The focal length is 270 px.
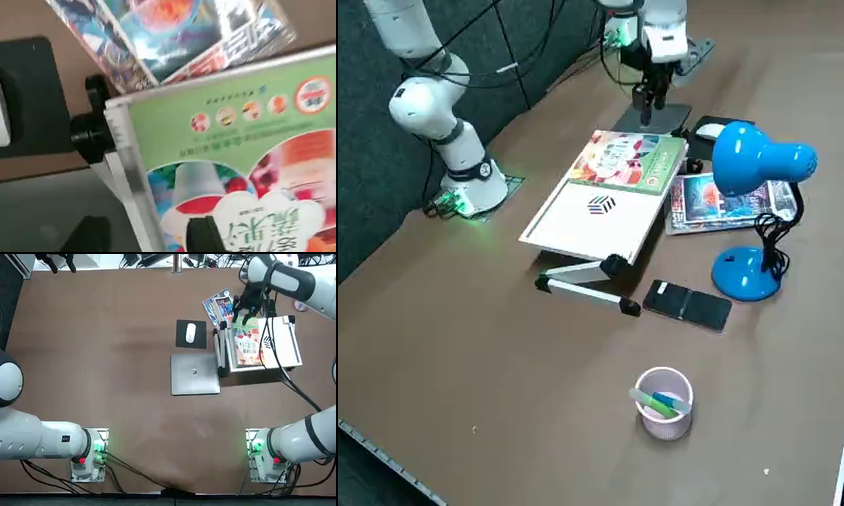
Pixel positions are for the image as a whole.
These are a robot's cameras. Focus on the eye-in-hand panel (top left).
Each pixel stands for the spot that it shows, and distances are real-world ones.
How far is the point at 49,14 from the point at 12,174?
0.249m

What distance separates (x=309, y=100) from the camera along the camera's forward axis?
219 mm

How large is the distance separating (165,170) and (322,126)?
0.138 m

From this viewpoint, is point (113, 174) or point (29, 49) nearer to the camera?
point (113, 174)

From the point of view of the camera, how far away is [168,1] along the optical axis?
0.989 feet

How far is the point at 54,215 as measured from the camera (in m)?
0.425

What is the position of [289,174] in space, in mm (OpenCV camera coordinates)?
(111, 44, 240)

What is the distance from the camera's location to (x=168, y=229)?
252mm

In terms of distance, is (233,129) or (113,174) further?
(113,174)

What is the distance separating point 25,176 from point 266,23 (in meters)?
0.405

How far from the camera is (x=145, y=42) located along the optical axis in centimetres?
30.5

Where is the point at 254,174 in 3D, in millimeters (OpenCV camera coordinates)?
(77, 43, 235)

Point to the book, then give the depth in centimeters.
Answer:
(233,154), 22.8 centimeters

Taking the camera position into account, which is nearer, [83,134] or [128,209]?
[83,134]

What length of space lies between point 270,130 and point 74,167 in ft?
0.972

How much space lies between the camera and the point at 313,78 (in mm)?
214

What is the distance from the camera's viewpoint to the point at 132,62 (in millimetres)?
342

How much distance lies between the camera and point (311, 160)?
0.773ft
